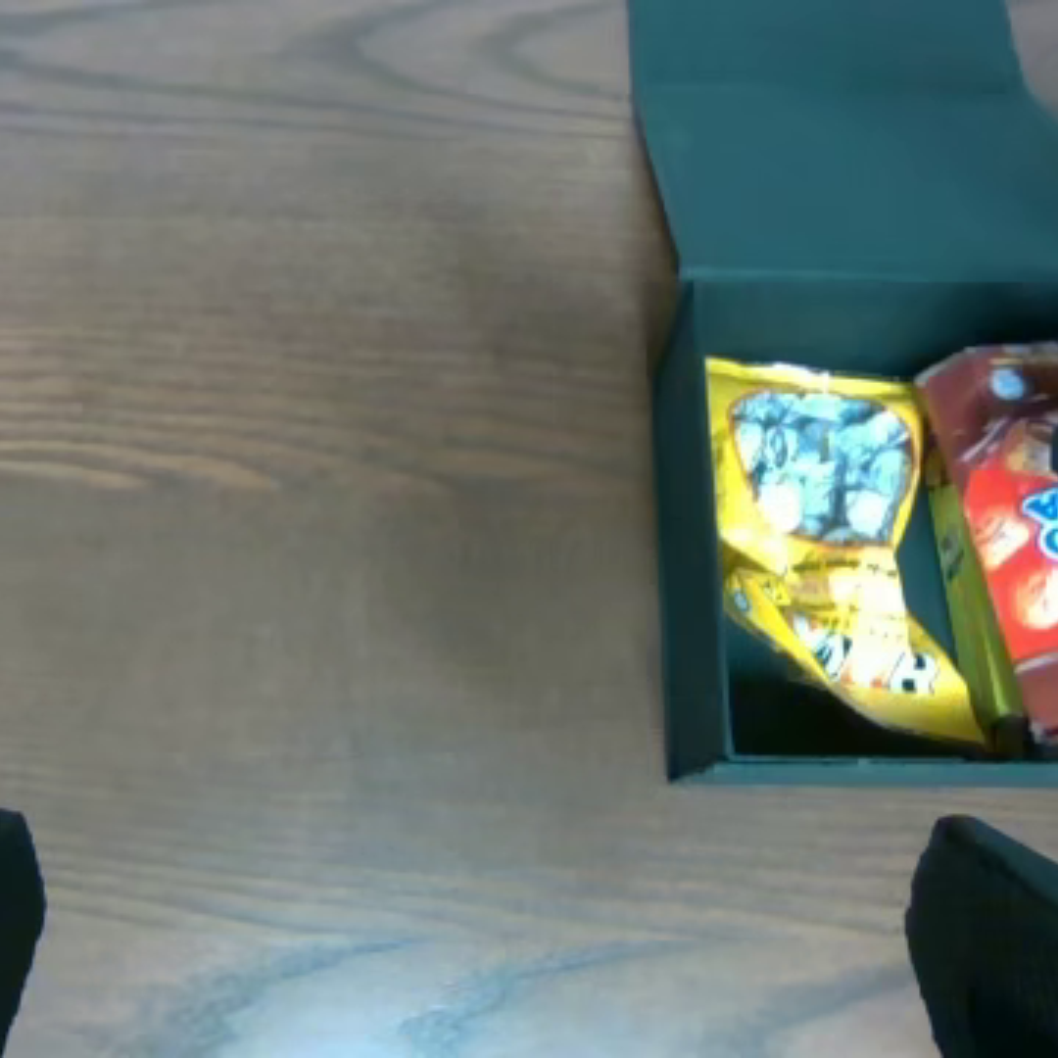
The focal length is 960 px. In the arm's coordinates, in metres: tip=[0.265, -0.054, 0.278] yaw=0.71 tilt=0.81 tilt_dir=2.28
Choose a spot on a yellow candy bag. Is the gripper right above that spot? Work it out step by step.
Yellow candy bag: at (815, 430)
Spot straight below the gripper: (464, 875)
Error right in the image ≈ 0.140 m
Error up in the image ≈ 0.169 m
Image right, in the arm's axes = (cos(yaw), sin(yaw)) = (cos(0.71), sin(0.71)) = (0.758, 0.652)
Image up, in the arm's axes = (-sin(yaw), cos(yaw)) = (-0.652, 0.758)
Move = error right × image right + error up × image up = 0.140 × (0.758, 0.652) + 0.169 × (-0.652, 0.758) = (-0.004, 0.219) m
Goal = tip + move = (0.265, -0.054) + (-0.004, 0.219) = (0.261, 0.165) m
Length of the move = √((-0.004)² + 0.219²) = 0.219 m
Lined up (within 0.02 m)? 0.219 ≥ 0.02, so no
